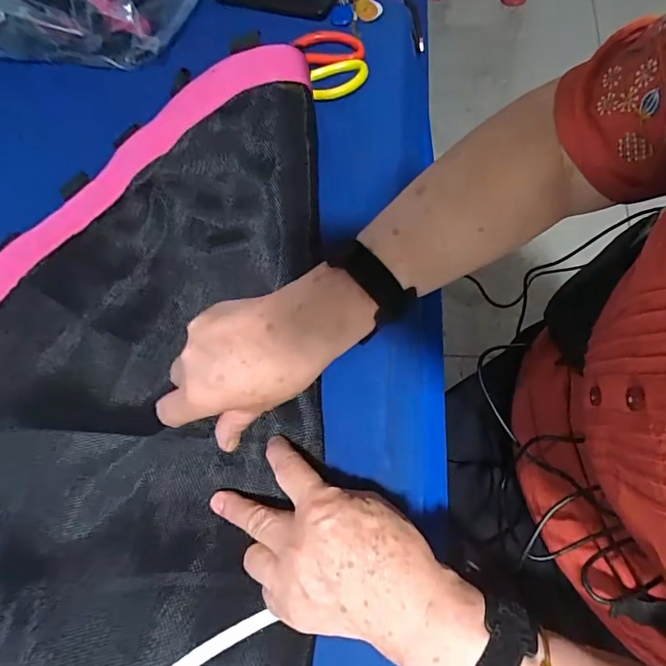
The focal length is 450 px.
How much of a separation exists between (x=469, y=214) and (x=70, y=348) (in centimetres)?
36.9

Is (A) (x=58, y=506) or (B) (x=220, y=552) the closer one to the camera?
(B) (x=220, y=552)

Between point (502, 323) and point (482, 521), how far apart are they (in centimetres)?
80.4

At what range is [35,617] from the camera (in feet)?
1.168

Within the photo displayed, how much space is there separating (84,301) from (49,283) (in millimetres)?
40

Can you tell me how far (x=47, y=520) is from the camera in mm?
385

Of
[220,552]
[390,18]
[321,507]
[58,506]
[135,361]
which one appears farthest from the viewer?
[390,18]

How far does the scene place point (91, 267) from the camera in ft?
1.560

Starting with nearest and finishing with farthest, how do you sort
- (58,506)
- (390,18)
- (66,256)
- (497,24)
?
(58,506) < (66,256) < (390,18) < (497,24)

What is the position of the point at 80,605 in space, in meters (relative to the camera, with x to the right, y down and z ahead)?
(-0.169, 0.188, 0.355)

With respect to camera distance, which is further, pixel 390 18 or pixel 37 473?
pixel 390 18

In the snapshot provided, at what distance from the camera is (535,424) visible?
0.378m

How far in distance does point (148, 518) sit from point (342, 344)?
0.205 m

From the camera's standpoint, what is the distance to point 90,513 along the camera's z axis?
0.383 metres

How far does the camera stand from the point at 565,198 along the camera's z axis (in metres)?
0.302

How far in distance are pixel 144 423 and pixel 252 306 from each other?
155mm

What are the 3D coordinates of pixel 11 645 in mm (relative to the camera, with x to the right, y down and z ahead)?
(-207, 207, 349)

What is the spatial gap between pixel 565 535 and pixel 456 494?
11.5 centimetres

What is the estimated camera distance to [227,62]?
0.423 meters

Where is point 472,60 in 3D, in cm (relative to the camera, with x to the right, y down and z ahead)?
(48.3, -93.1, 144.4)

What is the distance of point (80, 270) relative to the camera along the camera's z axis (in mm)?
478

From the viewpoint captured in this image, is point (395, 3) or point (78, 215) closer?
point (78, 215)

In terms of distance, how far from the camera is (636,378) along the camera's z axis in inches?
8.36
